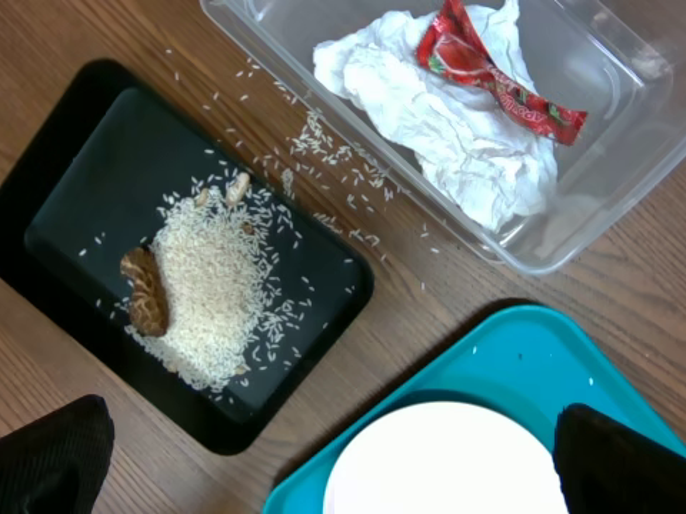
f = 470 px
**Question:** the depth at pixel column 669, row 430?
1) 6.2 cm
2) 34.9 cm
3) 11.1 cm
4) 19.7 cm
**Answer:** 2

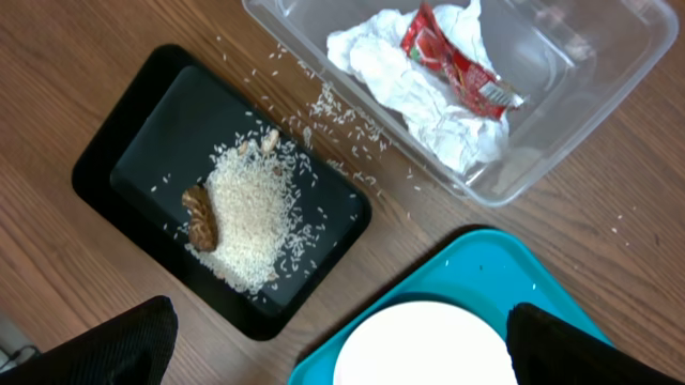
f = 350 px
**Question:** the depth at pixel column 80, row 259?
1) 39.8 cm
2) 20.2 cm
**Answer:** 1

